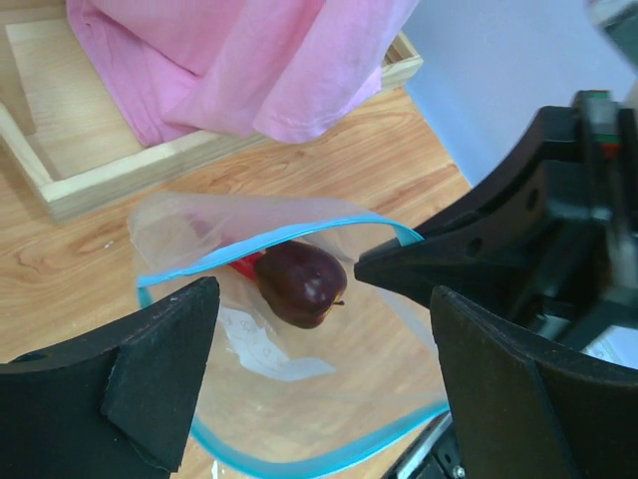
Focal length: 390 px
Prompt: The table seen at [81, 240] vs the pink cloth seen at [250, 60], which is nearer the lens?
A. the table
B. the pink cloth
Response: B.

Prompt: What distance separates the tray seen at [121, 180] from the camera?
A. 67.7 cm
B. 235.5 cm
C. 126.3 cm
D. 36.3 cm
Response: D.

Prompt: Please tell me the depth of the bag seen at [329, 400] as seen from the camera.
A. 21.9 cm
B. 41.8 cm
Response: B.

Prompt: Could you estimate how far the dark fruit seen at [300, 284] is from the camera?
A. 73.7 cm
B. 7.0 cm
C. 15.4 cm
D. 33.7 cm
Response: D.

Prompt: Compute the depth of the spot at [68, 416] in camera coordinates.
A. 6.4 cm
B. 11.1 cm
Response: A.

